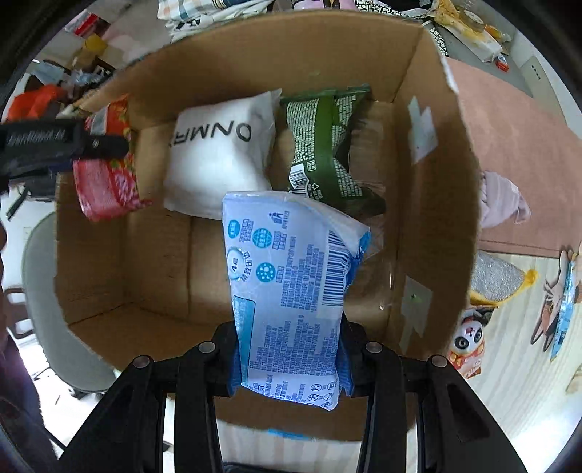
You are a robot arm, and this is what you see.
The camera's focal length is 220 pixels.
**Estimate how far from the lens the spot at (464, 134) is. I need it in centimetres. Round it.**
About 7 centimetres from the camera.

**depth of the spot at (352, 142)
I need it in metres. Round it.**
The camera is 0.18 metres from the spot at (352, 142).

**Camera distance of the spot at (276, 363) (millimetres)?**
80 millimetres.

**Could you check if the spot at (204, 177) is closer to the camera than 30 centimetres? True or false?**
True

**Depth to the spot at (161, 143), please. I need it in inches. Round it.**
Roughly 9 inches.

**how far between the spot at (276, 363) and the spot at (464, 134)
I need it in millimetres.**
About 136 millimetres, straight-line.

